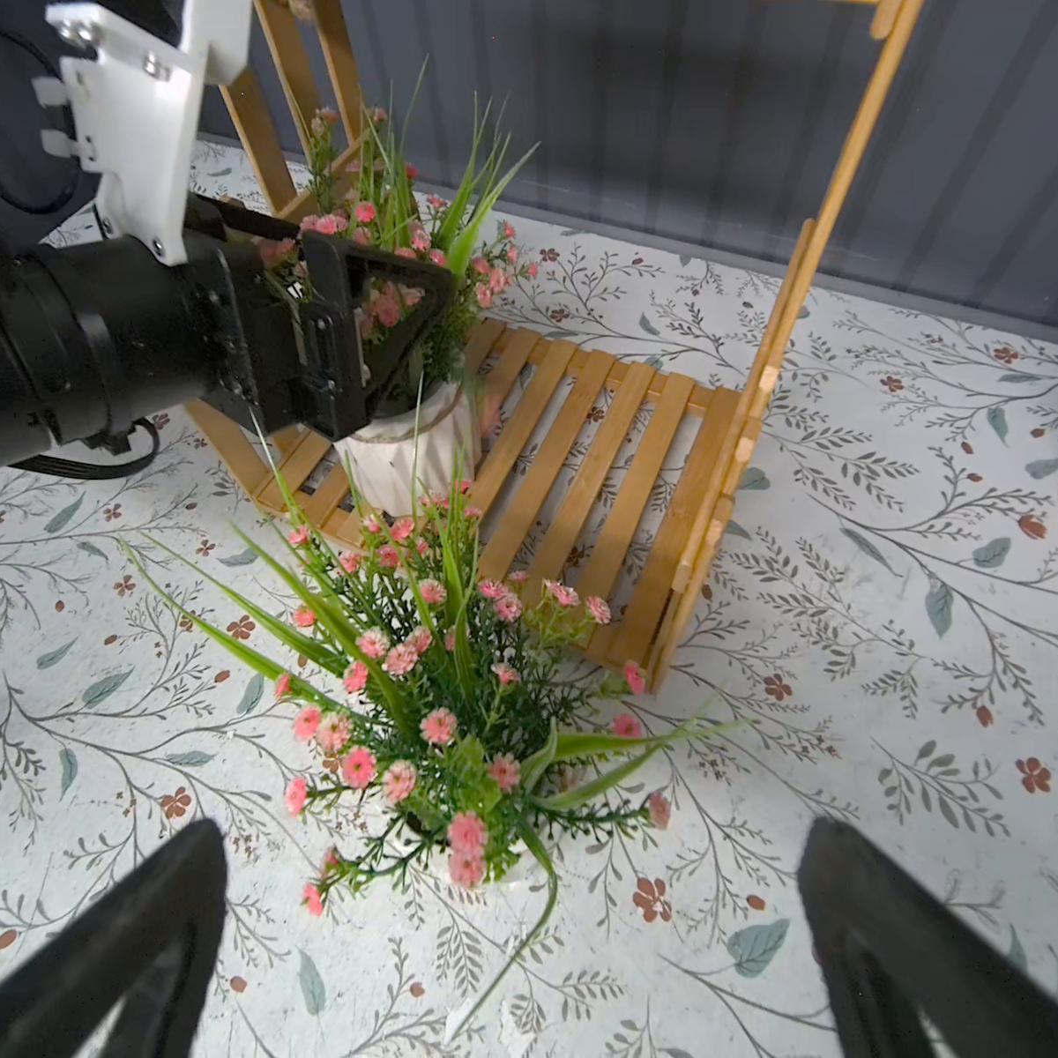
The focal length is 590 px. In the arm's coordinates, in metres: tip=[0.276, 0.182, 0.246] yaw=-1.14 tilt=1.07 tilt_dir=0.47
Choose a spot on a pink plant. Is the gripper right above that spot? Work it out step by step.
Pink plant: at (440, 721)
Going straight down, the gripper lands at: (556, 929)
Offset right in the image ~ -0.030 m
Offset up in the image ~ 0.042 m
Image right, in the arm's axes = (cos(yaw), sin(yaw)) = (cos(-1.14), sin(-1.14)) = (0.418, -0.909)
Image up, in the arm's axes = (-sin(yaw), cos(yaw)) = (0.909, 0.418)
Move = offset right * image right + offset up * image up = -0.030 * (0.418, -0.909) + 0.042 * (0.909, 0.418) = (0.026, 0.045) m
Goal = tip + move = (0.276, 0.182) + (0.026, 0.045) = (0.302, 0.227) m
Length of the move = sqrt(0.026**2 + 0.045**2) = 0.052 m
Lined up (within 0.02 m)? 0.052 >= 0.02, so no
